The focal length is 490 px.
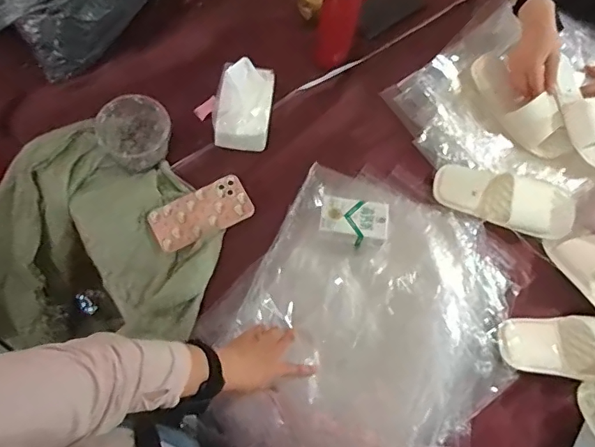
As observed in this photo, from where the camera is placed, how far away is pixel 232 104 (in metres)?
0.797

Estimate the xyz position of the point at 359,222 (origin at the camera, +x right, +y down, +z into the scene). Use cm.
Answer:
(9.8, -0.2, 77.4)

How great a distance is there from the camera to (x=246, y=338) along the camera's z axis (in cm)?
66.3

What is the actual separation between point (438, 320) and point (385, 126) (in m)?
0.350

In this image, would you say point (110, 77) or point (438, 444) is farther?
point (110, 77)

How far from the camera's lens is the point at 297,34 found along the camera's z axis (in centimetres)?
92.6

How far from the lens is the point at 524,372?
73.0 centimetres

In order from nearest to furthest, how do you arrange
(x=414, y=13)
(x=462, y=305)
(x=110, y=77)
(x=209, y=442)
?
(x=209, y=442) < (x=462, y=305) < (x=110, y=77) < (x=414, y=13)

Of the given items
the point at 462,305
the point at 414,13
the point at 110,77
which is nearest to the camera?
the point at 462,305

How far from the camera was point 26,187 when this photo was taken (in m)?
0.836

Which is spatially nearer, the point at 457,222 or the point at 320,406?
the point at 320,406

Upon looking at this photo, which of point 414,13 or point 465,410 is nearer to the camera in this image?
point 465,410

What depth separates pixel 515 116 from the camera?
2.791ft

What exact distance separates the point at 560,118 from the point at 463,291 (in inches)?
14.18

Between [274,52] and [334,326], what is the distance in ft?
1.692

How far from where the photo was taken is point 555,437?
711mm

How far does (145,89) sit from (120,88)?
0.130 feet

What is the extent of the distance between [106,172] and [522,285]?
698 millimetres

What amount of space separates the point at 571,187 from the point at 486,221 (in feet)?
0.591

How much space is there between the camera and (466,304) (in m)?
0.759

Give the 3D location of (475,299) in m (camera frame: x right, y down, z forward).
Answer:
(0.277, 0.117, 0.763)

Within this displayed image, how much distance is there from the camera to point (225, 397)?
701 millimetres

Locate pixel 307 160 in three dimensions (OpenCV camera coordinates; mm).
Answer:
(17, -108, 847)
